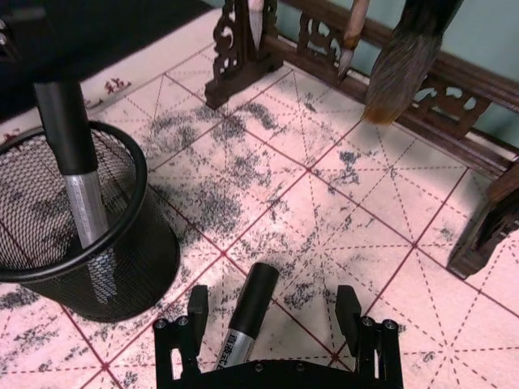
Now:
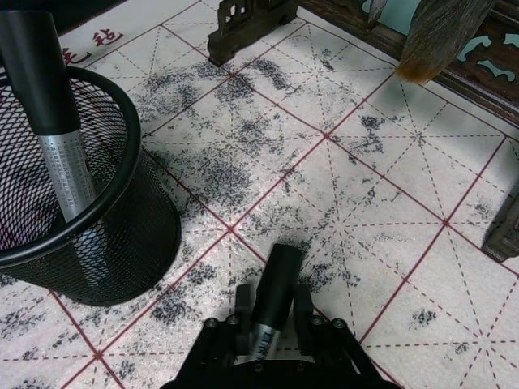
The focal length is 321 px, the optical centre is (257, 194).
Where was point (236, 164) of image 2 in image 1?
[229, 196]
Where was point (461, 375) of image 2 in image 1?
[428, 381]
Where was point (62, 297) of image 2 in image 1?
[74, 315]
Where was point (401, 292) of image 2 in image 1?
[374, 308]
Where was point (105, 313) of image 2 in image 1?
[112, 329]
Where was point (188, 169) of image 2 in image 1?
[187, 201]
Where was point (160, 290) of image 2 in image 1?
[160, 308]
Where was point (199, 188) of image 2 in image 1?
[196, 217]
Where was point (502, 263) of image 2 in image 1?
[465, 280]
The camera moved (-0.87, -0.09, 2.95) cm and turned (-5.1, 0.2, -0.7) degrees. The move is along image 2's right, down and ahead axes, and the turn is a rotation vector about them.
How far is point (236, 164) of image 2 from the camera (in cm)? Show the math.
Match in image 1: (229, 196)
Lens distortion: small
Without the rotation = (229, 196) rotated by (5.1, -0.2, 0.7) degrees = (228, 167)
Parallax in x = 228 - 236 = -8 px, too small to triangulate
Depth ~ 22.6 cm
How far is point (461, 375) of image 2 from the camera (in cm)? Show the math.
Match in image 1: (428, 381)
Lens distortion: small
Without the rotation = (428, 381) rotated by (5.1, -0.2, 0.7) degrees = (417, 346)
Parallax in x = 417 - 461 = -44 px
Pixels from centre = 417 - 257 = 160 px
Depth = (focal length * move right - pixels from centre * move ahead) / parallax = (321 * (-0.87) - 160 * 2.95) / (-44) = (-279.27 - 472) / (-44) = -751.27 / (-44) = 17.1 cm
